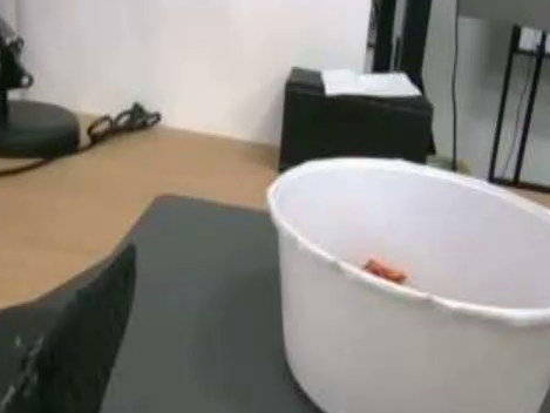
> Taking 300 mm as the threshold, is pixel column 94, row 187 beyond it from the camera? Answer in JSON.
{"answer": true}
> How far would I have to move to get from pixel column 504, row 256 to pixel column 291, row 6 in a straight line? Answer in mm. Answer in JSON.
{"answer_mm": 526}
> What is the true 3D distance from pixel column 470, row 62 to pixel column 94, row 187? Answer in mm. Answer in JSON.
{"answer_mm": 2485}
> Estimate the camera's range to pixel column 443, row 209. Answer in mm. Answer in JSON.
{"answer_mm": 484}
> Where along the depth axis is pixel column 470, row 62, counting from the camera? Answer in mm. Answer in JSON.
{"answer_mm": 2794}
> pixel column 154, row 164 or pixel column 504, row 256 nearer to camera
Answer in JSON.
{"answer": "pixel column 504, row 256"}
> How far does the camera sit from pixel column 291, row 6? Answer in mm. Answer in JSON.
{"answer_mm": 878}
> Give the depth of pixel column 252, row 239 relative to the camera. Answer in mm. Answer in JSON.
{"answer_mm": 581}
